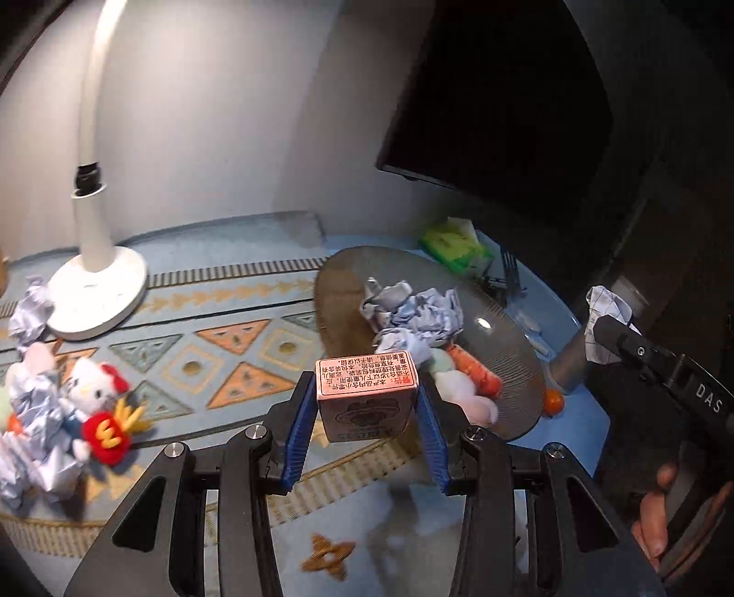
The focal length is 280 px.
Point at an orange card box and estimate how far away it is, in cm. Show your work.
Position in the image: (365, 397)
Opposite edges: (318, 402), (416, 392)
Span in pixels = √((416 − 318)² + (402 − 392)²) = 99 px
True span ≈ 3.9 cm
Depth = focal length × true span ÷ span in pixels = 280 × 3.9 ÷ 99 = 11.0 cm
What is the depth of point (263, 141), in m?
0.323
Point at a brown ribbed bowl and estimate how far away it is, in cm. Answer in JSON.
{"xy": [500, 347], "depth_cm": 33.1}
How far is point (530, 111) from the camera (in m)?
0.358
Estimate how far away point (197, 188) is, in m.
0.317
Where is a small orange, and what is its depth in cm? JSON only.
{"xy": [554, 401], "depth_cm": 30.7}
